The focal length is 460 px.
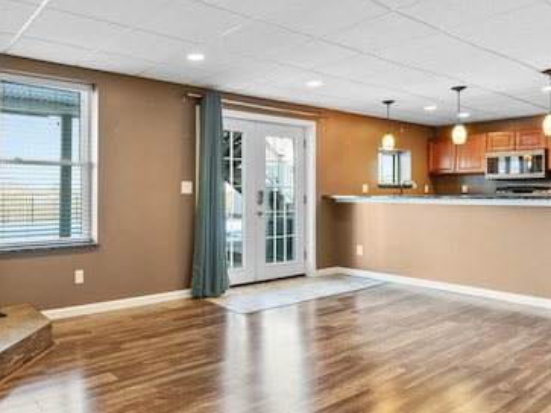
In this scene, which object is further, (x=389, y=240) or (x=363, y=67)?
(x=389, y=240)

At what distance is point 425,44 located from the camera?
415cm

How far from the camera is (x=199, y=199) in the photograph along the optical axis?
517 cm

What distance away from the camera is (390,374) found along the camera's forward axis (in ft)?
10.9

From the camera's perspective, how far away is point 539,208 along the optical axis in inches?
219

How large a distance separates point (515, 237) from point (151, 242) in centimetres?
405

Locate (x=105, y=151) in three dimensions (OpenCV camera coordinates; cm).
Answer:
(-176, -57, 447)

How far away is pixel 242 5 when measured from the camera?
3052 millimetres

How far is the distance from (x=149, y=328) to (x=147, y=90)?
99.9 inches

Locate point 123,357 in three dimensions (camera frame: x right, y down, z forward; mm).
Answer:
(-1134, 1126, 3290)

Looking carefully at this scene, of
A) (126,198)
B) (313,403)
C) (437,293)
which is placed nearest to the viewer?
(313,403)

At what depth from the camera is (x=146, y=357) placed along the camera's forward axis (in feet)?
10.9

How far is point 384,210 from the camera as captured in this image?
6.74m

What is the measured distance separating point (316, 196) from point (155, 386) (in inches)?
175

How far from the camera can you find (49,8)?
9.39 feet

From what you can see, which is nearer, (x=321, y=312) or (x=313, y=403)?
(x=313, y=403)

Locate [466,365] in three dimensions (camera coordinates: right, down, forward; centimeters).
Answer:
(132, 112, 360)

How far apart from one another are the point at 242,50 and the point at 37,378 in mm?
3082

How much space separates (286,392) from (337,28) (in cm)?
264

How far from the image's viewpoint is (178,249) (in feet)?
16.9

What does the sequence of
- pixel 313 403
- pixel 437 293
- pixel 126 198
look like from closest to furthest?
pixel 313 403 < pixel 126 198 < pixel 437 293

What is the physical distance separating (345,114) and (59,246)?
4838 millimetres

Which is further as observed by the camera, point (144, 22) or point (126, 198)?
point (126, 198)
